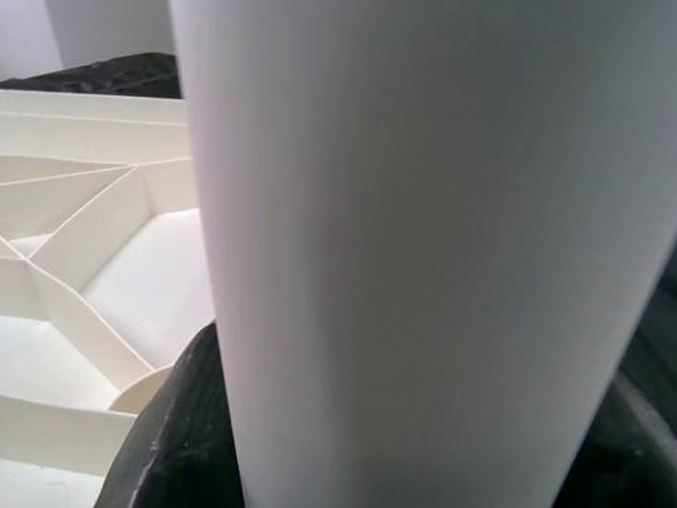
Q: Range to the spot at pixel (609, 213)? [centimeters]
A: 4.9 centimeters
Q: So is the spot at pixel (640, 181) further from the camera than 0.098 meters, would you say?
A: No
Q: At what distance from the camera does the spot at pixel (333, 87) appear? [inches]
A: 1.7 inches
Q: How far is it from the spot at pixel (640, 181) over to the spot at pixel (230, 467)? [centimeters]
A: 5.2 centimeters
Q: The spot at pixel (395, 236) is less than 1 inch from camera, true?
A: No
